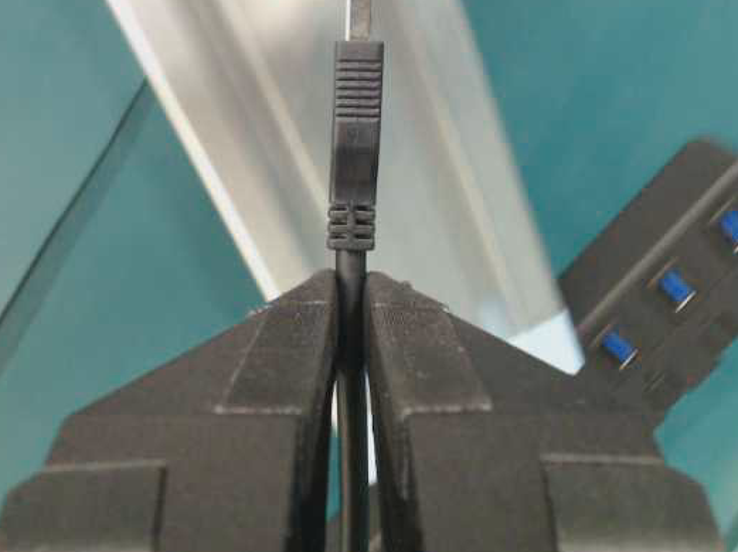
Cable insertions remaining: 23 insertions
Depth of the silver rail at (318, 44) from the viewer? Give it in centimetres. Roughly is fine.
19
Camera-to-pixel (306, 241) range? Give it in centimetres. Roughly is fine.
21
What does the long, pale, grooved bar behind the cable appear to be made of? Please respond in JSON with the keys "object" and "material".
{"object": "long grooved bar", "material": "metal"}
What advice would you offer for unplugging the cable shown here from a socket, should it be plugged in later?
One should grasp the rigid plug housing rather than pull on the cord.
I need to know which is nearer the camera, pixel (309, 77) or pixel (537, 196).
pixel (309, 77)
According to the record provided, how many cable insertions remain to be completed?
There are 23 insertions remaining.
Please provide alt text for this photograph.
A black gripper holds a cable by its cord, with its plug pointing away, above a teal surface.
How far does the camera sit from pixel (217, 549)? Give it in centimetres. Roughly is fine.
8
